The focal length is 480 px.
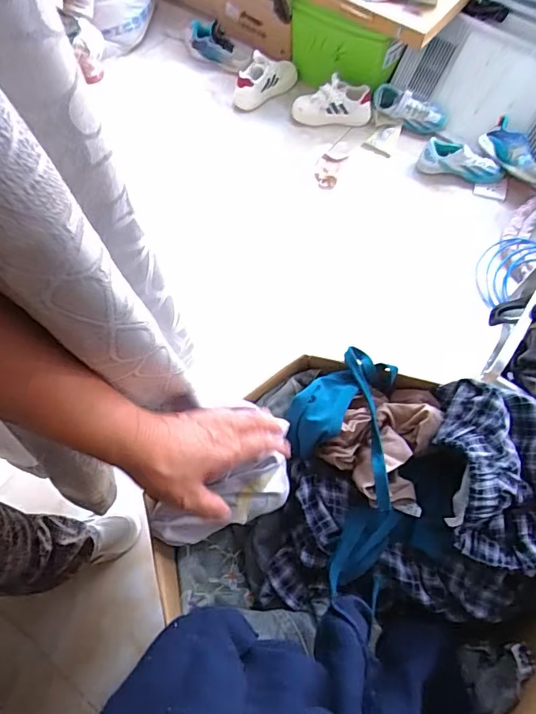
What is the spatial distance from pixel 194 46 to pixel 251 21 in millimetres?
212

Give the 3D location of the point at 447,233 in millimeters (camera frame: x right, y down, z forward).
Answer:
(605, -416, 1600)

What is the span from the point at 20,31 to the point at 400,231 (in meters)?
1.637

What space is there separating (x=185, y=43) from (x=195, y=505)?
179.3cm

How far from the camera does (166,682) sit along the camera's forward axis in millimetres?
301

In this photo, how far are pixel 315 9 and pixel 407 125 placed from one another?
0.443 meters

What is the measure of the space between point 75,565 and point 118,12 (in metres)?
1.719

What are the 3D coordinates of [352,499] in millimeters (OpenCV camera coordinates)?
(97, 163, 542)

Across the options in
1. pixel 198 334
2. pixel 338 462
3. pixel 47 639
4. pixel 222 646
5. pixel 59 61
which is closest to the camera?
pixel 59 61

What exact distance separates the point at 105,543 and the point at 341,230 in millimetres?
1257

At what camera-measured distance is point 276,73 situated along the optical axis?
1.546 m

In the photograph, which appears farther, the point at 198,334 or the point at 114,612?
the point at 198,334

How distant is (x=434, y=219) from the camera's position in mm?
1586

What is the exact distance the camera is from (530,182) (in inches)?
55.85

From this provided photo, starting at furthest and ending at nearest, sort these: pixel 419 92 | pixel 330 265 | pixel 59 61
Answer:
pixel 330 265 > pixel 419 92 > pixel 59 61

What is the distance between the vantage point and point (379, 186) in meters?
1.560

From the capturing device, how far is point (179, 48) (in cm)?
171.5

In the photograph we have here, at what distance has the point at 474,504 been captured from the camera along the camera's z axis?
45.9cm

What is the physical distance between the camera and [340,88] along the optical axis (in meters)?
1.484

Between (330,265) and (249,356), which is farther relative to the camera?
(249,356)

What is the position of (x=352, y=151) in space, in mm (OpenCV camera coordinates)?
(264, -639, 1475)

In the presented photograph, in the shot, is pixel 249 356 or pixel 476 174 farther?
pixel 249 356

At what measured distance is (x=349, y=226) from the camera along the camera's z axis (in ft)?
5.513
